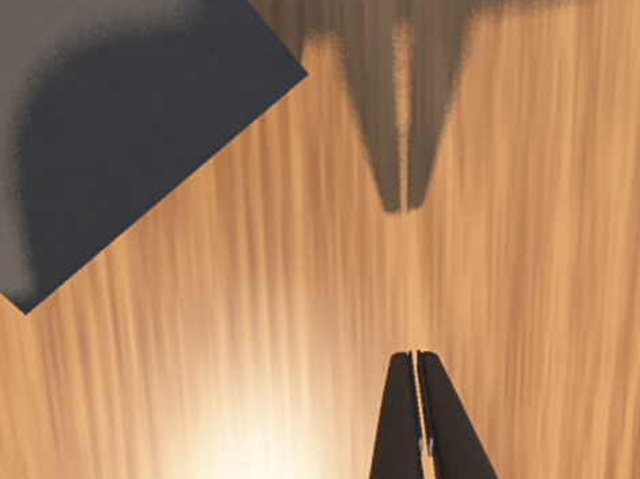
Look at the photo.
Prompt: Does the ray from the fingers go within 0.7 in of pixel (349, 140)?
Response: No

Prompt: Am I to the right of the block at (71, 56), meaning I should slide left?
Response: Yes

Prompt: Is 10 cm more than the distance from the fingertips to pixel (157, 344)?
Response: Yes

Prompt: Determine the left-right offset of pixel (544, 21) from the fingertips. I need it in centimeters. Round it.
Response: Laterally, pixel (544, 21) lies away from the gripper tips by 4 cm to the right.

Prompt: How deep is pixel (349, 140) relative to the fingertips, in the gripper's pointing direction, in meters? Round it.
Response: Counting only the direction the gripper points, pixel (349, 140) is ahead of the jaw tips by 0.04 m.

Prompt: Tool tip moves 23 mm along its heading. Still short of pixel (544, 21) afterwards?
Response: Yes

